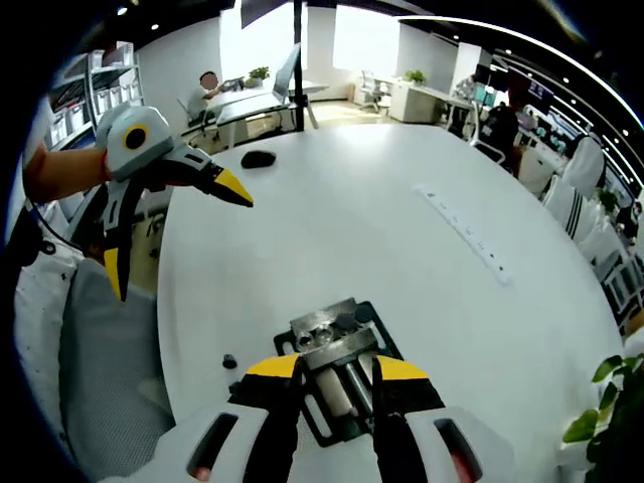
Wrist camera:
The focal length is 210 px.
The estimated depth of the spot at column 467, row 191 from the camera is 48.3 cm.
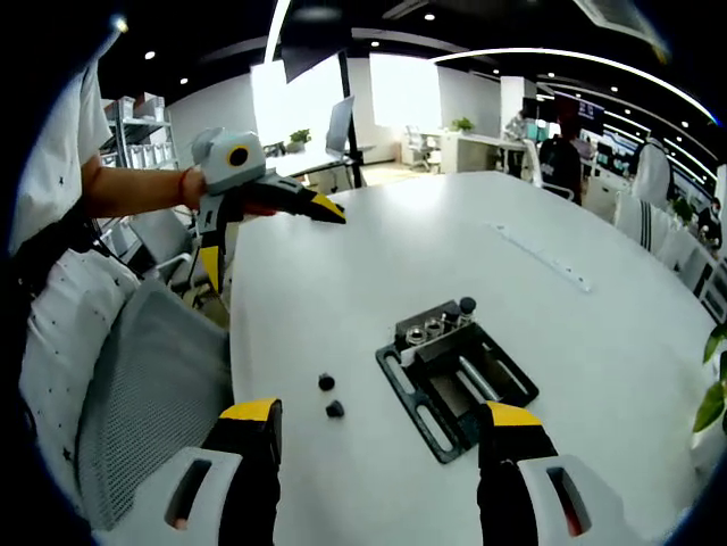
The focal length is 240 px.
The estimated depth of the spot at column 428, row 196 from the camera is 69.1 cm.
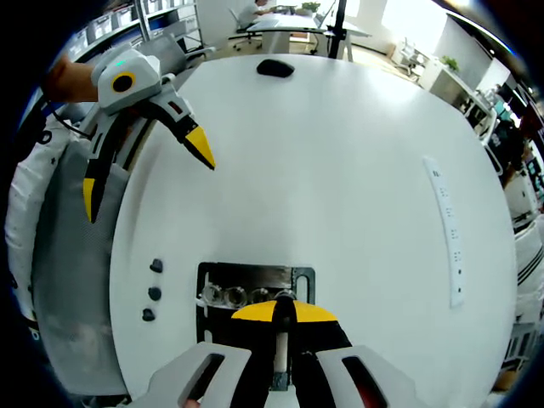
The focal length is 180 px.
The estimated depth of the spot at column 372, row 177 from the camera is 25.0 cm.
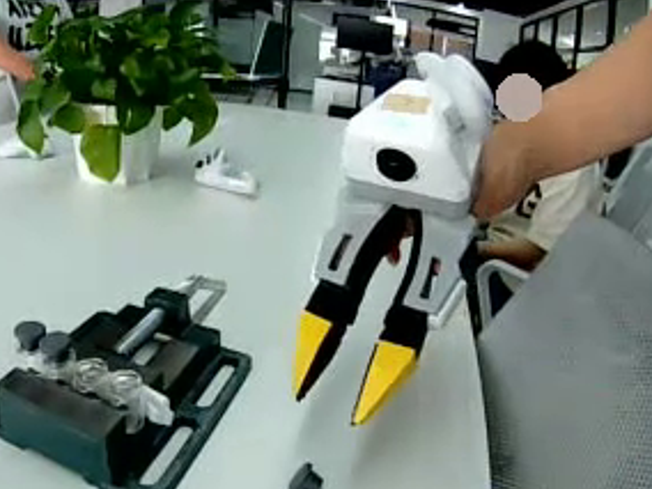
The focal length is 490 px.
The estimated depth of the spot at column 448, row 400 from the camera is 35.7 cm.
